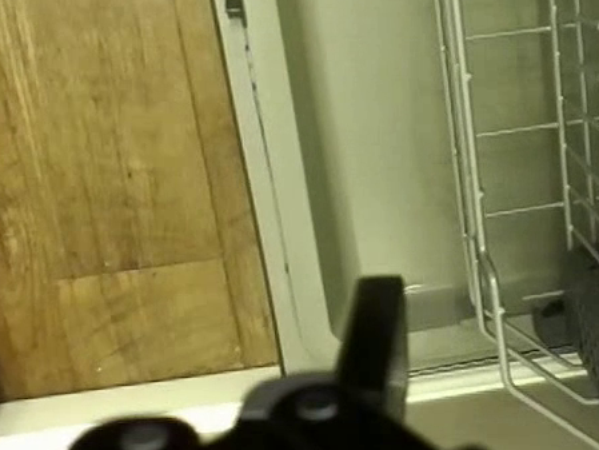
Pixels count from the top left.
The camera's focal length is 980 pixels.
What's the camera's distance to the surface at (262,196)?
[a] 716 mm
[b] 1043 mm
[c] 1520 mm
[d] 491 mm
[a] 716 mm

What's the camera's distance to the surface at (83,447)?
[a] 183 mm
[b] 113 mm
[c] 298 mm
[b] 113 mm

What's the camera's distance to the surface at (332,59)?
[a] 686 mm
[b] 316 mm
[a] 686 mm

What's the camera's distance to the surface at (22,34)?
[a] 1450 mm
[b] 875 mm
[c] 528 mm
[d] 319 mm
[b] 875 mm

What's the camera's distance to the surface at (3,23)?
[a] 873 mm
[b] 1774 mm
[a] 873 mm

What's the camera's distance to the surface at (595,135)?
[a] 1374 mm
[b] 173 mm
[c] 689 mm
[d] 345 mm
[c] 689 mm

